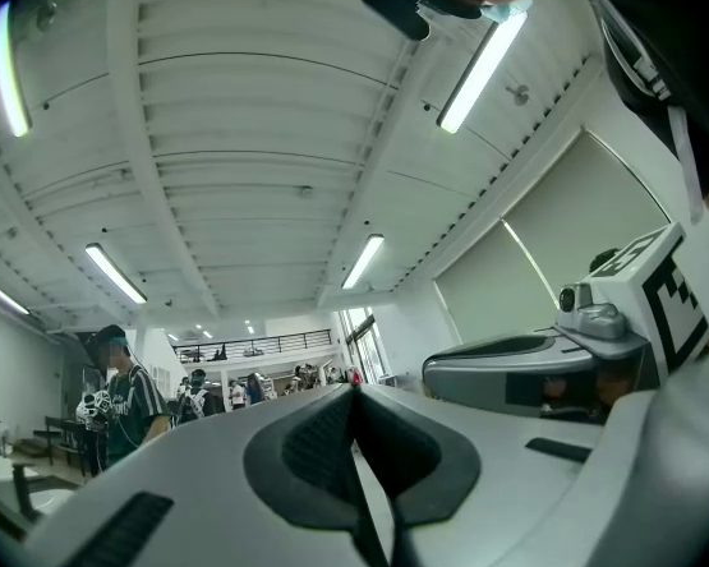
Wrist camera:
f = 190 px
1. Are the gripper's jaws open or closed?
Closed, or nearly closed
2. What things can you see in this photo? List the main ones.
Gripper jaws, ceiling lights, people, a balcony railing, window blinds, a black-and-white marker
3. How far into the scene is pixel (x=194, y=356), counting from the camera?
In camera coordinates, pixel (x=194, y=356) has a depth of 5.08m.
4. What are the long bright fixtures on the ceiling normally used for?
They are normally used to light up the room.
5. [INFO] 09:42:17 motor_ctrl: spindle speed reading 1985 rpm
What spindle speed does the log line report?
The log line reports a spindle speed of 1985 rpm.
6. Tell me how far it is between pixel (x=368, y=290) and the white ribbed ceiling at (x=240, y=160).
Going straight from pixel (x=368, y=290) to the white ribbed ceiling at (x=240, y=160) covers 3.77m.
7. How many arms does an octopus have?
Eight arms
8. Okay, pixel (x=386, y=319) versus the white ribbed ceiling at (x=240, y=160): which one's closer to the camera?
Between pixel (x=386, y=319) and the white ribbed ceiling at (x=240, y=160), the one more in the foreground is the white ribbed ceiling at (x=240, y=160).
